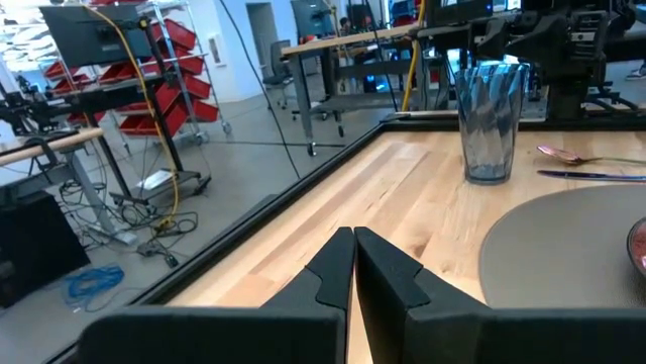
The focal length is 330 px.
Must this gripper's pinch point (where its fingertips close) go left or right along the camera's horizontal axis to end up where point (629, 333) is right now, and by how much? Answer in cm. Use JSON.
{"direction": "right", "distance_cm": 2.3}

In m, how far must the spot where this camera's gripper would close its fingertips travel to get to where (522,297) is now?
0.244

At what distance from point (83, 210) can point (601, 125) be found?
2925 millimetres

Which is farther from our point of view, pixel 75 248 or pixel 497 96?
pixel 75 248

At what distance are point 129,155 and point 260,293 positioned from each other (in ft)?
13.847

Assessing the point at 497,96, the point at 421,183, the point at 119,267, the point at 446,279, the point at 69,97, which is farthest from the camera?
the point at 69,97

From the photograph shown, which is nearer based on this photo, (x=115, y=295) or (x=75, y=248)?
(x=115, y=295)

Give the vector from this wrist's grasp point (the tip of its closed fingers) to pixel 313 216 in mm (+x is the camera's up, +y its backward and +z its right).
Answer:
(-27, -364, -28)

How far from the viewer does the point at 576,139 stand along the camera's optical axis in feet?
1.748

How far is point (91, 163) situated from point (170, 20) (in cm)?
213.4

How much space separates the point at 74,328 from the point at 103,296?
20.7 cm

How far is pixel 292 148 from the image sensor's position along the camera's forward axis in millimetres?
3485

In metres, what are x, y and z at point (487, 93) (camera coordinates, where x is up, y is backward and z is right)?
(0.119, -0.421, 0.209)

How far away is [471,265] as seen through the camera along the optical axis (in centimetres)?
32.5

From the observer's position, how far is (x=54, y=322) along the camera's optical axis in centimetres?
162.6

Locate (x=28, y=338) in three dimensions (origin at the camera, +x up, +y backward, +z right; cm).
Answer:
(-73.1, -155.1, -142.0)

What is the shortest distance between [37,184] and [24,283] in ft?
1.921

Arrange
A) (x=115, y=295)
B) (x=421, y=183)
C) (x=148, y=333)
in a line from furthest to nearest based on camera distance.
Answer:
(x=115, y=295)
(x=421, y=183)
(x=148, y=333)

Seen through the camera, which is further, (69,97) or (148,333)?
(69,97)

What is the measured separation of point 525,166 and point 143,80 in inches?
103.78

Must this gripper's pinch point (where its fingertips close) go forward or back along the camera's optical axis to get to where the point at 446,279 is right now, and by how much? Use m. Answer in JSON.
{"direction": "forward", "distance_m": 0.205}

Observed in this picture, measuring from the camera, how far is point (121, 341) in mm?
35

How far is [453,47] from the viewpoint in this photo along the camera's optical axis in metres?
0.986

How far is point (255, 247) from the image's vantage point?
16.93 inches

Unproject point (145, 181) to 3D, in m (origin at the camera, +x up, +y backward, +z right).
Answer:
(0.033, -2.953, -1.632)

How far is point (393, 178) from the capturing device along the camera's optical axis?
53.4 cm

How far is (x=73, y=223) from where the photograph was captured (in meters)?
2.327
